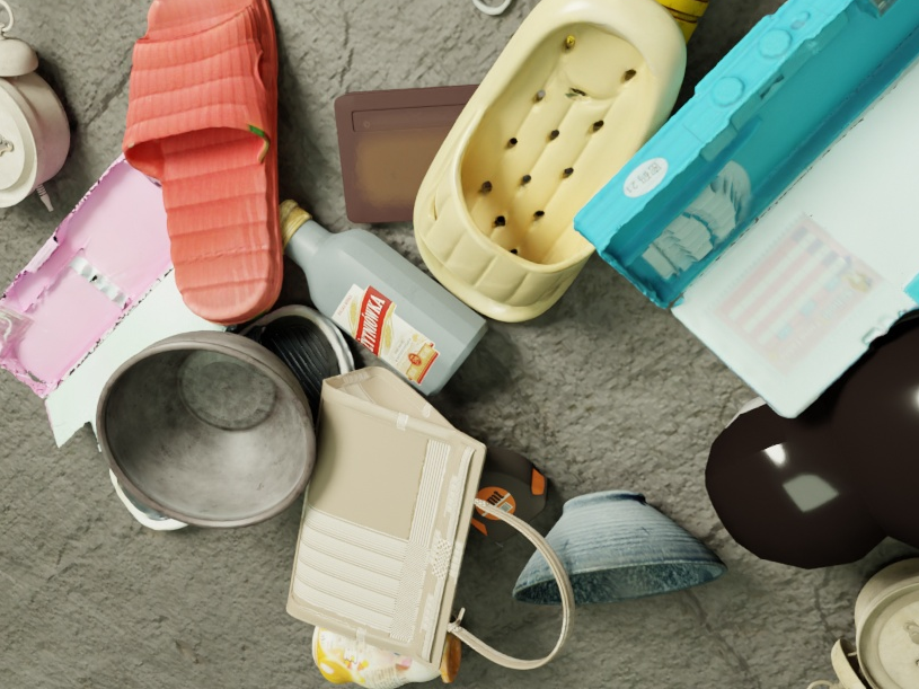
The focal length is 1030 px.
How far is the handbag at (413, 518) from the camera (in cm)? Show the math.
Edge pixels: (385, 368), (385, 651)
Actual size ≈ 18.2 cm
Size in pixels = 651 - 368 = 283 px
Distance = focal length × actual size / size in pixels = 1030 × 18.2 / 283 = 66.2 cm
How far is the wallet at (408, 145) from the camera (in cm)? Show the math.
Edge pixels: (334, 101), (468, 100)
Actual size ≈ 8.7 cm
Size in pixels = √((468 - 334)² + (101 - 100)²) = 134 px
Distance = focal length × actual size / size in pixels = 1030 × 8.7 / 134 = 66.9 cm
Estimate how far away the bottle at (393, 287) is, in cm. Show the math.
Edge pixels: (279, 207), (469, 354)
Actual size ≈ 16.2 cm
Size in pixels = √((469 - 279)² + (354 - 207)²) = 240 px
Distance = focal length × actual size / size in pixels = 1030 × 16.2 / 240 = 69.5 cm
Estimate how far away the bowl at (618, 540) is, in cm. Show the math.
Edge pixels: (513, 596), (725, 566)
Actual size ≈ 14.1 cm
Size in pixels = √((725 - 513)² + (596 - 566)²) = 214 px
Distance = focal length × actual size / size in pixels = 1030 × 14.1 / 214 = 67.9 cm
